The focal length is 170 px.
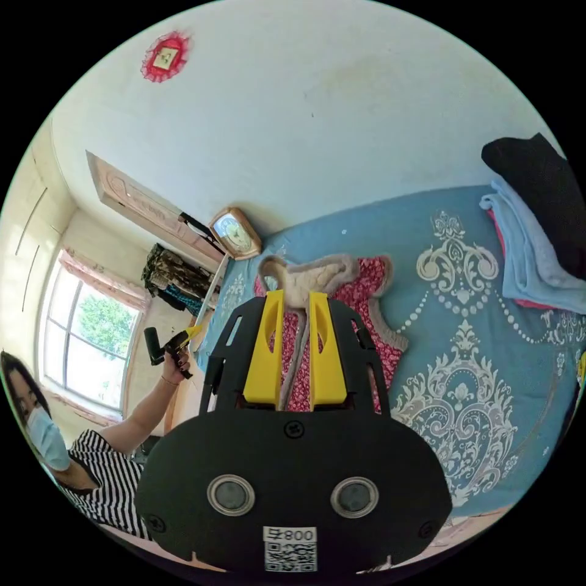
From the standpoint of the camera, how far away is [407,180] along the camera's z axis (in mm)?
397

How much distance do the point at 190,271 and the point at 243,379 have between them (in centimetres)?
202.0

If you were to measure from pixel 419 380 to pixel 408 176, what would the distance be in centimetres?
56.0

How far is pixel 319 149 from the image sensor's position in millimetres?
414

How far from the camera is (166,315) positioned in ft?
6.891

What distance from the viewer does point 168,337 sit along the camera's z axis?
6.922 feet

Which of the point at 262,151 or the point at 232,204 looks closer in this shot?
the point at 262,151

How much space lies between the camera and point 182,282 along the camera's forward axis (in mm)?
1632

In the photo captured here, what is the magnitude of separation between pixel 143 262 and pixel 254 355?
278.7 cm

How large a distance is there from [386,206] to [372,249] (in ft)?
0.609

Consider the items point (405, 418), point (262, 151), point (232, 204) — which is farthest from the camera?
point (232, 204)

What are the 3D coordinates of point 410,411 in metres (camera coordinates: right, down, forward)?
(0.221, 0.217, 0.242)

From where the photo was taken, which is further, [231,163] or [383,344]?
[231,163]

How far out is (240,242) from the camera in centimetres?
91.2

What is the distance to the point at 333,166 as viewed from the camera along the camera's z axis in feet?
1.495

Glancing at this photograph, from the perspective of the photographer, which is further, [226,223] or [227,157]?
[226,223]

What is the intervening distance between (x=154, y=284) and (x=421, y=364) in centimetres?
226.0

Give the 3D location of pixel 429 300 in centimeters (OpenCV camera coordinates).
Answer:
(29.0, 0.5, 30.4)

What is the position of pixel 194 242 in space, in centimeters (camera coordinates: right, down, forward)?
(-97.8, -53.9, 145.8)

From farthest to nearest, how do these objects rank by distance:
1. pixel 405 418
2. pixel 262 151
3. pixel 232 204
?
pixel 232 204, pixel 262 151, pixel 405 418

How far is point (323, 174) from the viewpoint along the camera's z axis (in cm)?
49.7

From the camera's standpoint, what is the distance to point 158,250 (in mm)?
1560

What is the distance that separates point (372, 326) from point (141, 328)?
2.829 meters
